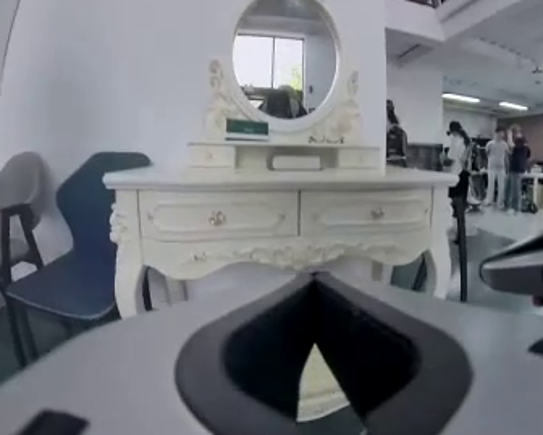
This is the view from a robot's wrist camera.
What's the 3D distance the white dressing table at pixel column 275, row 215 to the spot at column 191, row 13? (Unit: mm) I get 791 mm.
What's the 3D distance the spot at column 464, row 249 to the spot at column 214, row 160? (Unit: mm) I get 1091 mm.
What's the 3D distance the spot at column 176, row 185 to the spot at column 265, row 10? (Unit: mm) I get 746 mm.
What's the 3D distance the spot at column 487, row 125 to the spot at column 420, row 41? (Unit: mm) I get 2968 mm.
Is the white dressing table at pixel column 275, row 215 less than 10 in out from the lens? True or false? False.
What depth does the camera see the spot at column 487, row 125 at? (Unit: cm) 344.8 cm or so.
